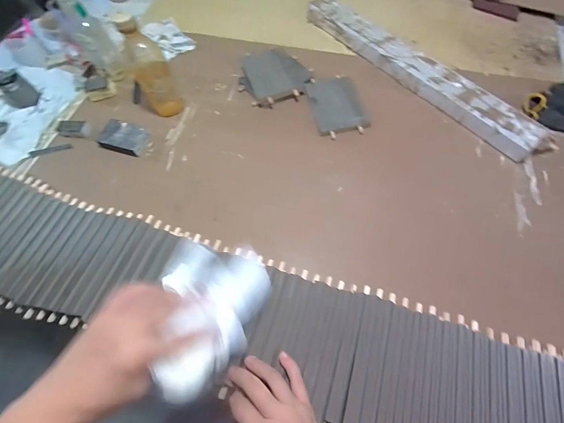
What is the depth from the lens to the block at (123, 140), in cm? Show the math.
Opposite edges: (100, 132), (147, 145)
Physical size parallel to the image plane ≈ 11.0 cm
Apparent size = √((147 - 100)² + (145 - 132)²) = 49 px
Focal length ≈ 270 px
Distance = focal length × physical size / apparent size = 270 × 11.0 / 49 = 60.6 cm
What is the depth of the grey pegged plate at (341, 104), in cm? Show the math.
Opposite edges: (314, 80), (334, 139)
Physical size parallel to the image plane ≈ 14.4 cm
Apparent size = √((334 - 314)² + (139 - 80)²) = 62 px
Distance = focal length × physical size / apparent size = 270 × 14.4 / 62 = 62.7 cm
